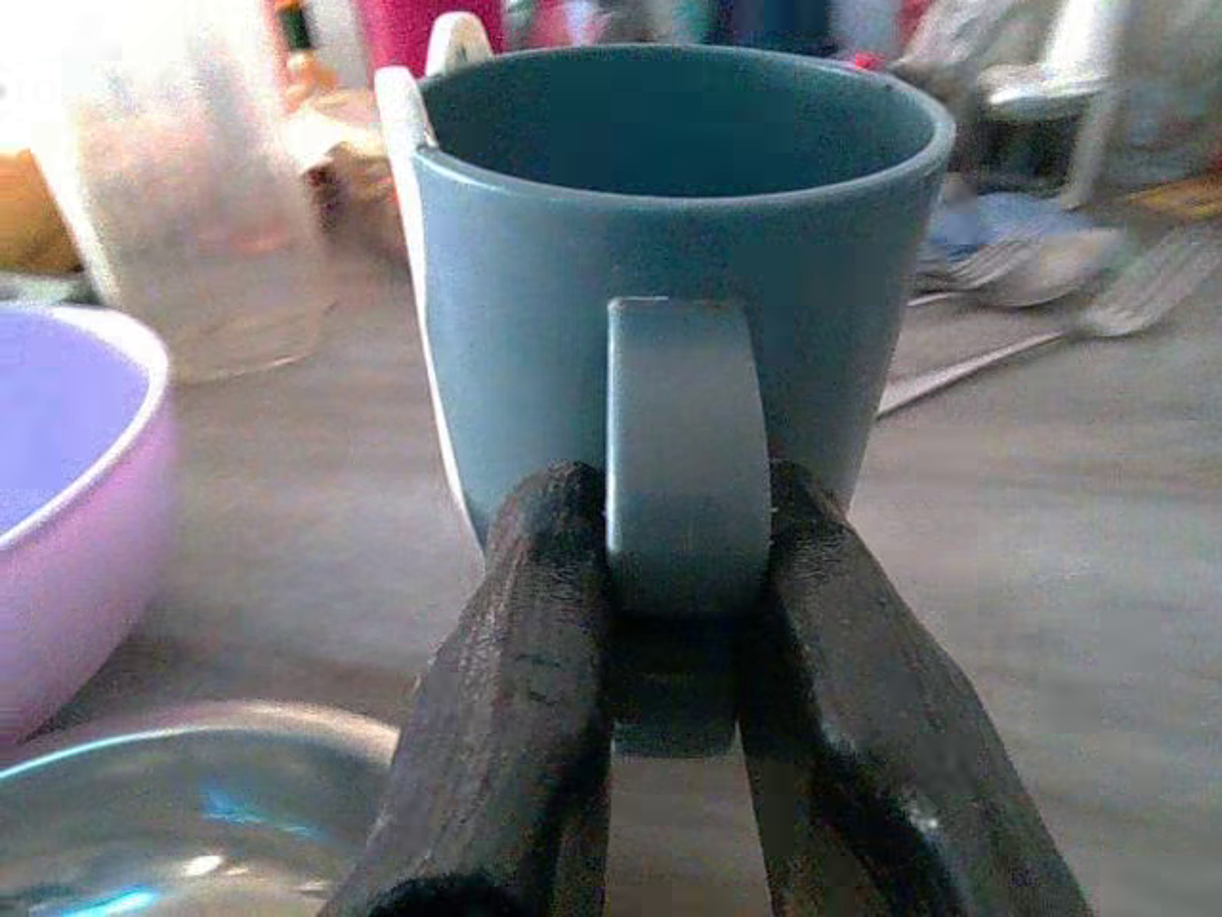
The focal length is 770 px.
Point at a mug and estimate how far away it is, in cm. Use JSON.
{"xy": [663, 239], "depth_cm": 7.8}
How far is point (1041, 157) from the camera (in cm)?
36.4
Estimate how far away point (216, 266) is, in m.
0.258
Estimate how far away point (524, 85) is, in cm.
13.1
